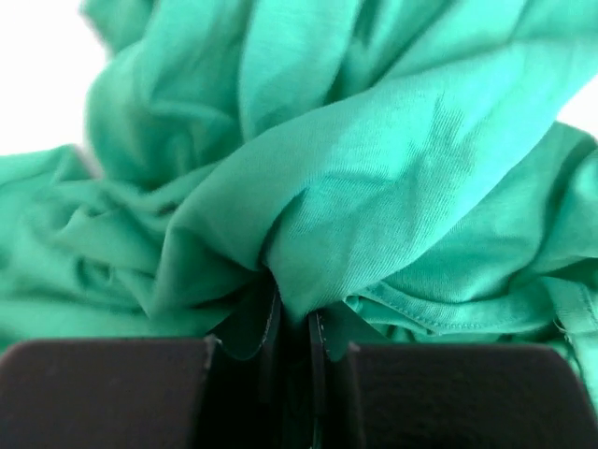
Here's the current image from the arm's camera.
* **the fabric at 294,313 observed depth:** 10.1 cm
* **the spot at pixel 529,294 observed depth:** 13.3 cm
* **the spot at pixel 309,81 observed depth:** 12.1 cm
